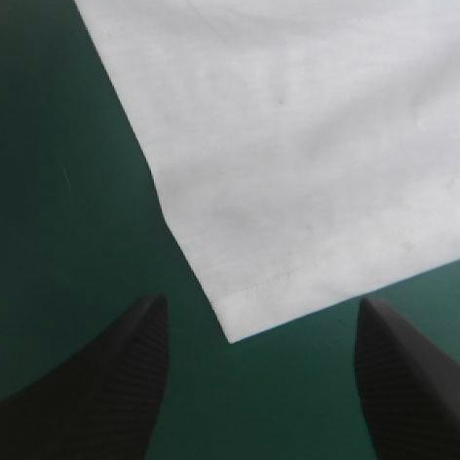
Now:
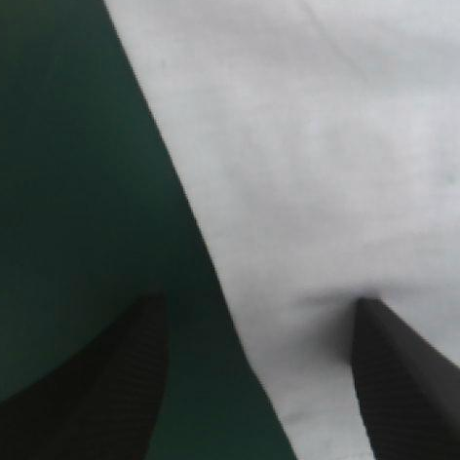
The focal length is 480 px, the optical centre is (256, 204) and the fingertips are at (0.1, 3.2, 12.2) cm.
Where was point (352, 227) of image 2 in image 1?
[229, 135]
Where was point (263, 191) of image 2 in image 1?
[175, 114]
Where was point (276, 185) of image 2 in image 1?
[182, 110]
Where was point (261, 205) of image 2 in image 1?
[175, 123]
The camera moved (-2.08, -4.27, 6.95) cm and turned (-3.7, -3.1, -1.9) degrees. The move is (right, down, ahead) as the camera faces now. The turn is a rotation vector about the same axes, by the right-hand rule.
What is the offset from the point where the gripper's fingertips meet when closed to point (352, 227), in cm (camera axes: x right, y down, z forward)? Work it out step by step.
In image 1: (229, 135)
Lens distortion: small
With the camera's turn undone = (229, 135) rotated by (3.7, 3.1, 1.9) degrees = (258, 103)
Parallax in y = 103 − 227 = -124 px
Pixels from centre = 103 − 204 = -101 px
Depth = (focal length × move down − pixels from centre × move ahead) ÷ parallax = (480 × (-4.27) − (-101) × 6.95) ÷ (-124) = (-2049.6 − (-701.95)) ÷ (-124) = -1347.65 ÷ (-124) = 10.9 cm
Right of the camera = (x − centre x) × depth ÷ focal length = (352 − 256) × 10.9 ÷ 480 = 2.2 cm
Down from the camera = (y − centre y) × depth ÷ focal length = (227 − 204) × 10.9 ÷ 480 = 0.5 cm
Offset = (right, down, depth) − fingertips = (2.2, 0.5, 10.9) − (0.1, 3.2, 12.2) = (2.1, -2.7, -1.3) cm
Between the fingers? no
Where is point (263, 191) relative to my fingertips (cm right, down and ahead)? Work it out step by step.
In image 1: (175, 114)
Lens distortion: small
With the camera's turn undone = (175, 114) rotated by (3.7, 3.1, 1.9) degrees = (204, 80)
Parallax in y = 80 − 191 = -111 px
Pixels from centre = 80 − 204 = -124 px
Depth = (focal length × move down − pixels from centre × move ahead) ÷ parallax = (480 × (-4.27) − (-124) × 6.95) ÷ (-111) = (-2049.6 − (-861.8)) ÷ (-111) = -1187.8 ÷ (-111) = 10.7 cm
Right of the camera = (x − centre x) × depth ÷ focal length = (263 − 256) × 10.7 ÷ 480 = 0.2 cm
Down from the camera = (y − centre y) × depth ÷ focal length = (191 − 204) × 10.7 ÷ 480 = -0.3 cm
Offset = (right, down, depth) − fingertips = (0.2, -0.3, 10.7) − (0.1, 3.2, 12.2) = (0.1, -3.5, -1.5) cm
Between the fingers? no
